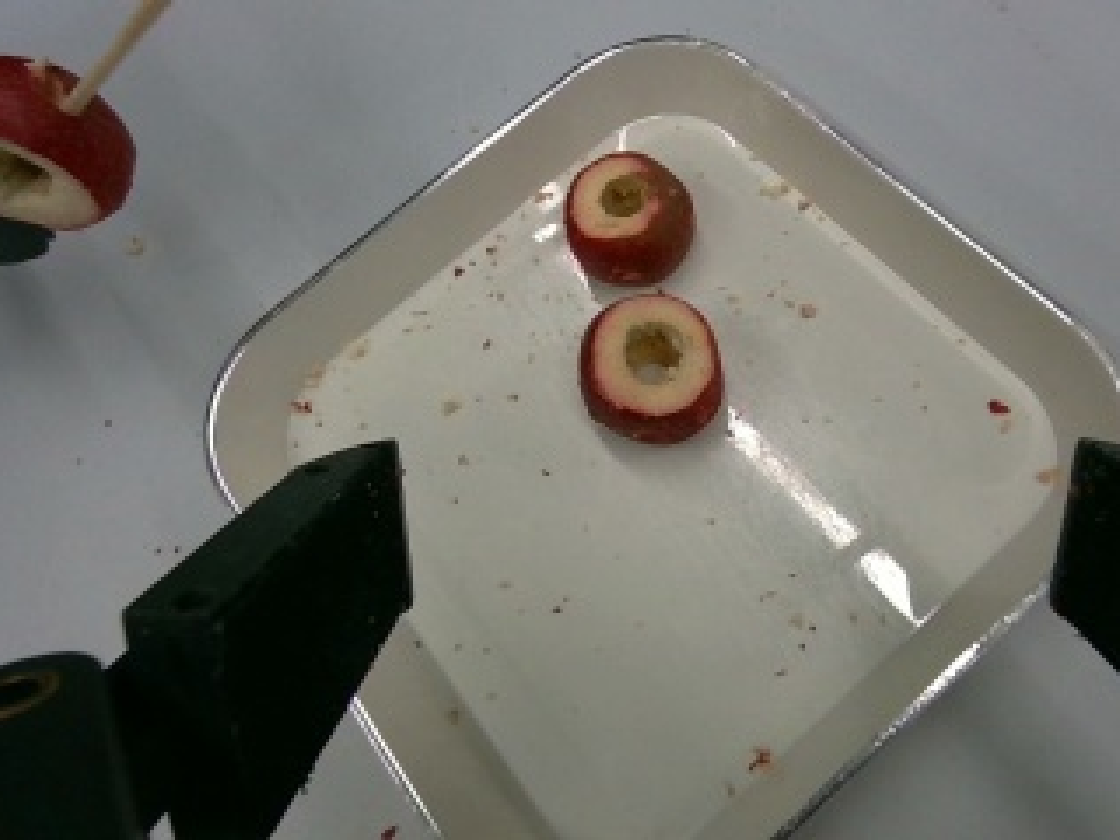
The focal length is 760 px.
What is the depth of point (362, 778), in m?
0.156
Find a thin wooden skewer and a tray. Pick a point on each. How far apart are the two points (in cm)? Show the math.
Thin wooden skewer: at (96, 78), depth ≈ 12.9 cm
Tray: at (705, 603), depth ≈ 15.3 cm
Difference in the image plane ≈ 14.3 cm
Depth difference = 15.3 − 12.9 = 2.4 cm
Straight-line distance = √(difference in the image plane² + depth difference²) = √(14.3² + 2.4²) = 14.5 cm
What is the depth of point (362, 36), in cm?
22.3
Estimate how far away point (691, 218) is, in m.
0.169
